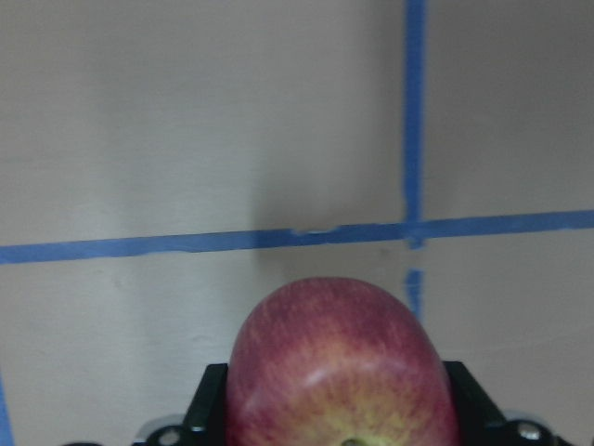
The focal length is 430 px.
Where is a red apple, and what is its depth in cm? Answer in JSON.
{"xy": [335, 366], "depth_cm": 12.2}
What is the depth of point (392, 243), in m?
0.256
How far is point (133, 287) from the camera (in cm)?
25.4
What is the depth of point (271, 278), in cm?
25.7
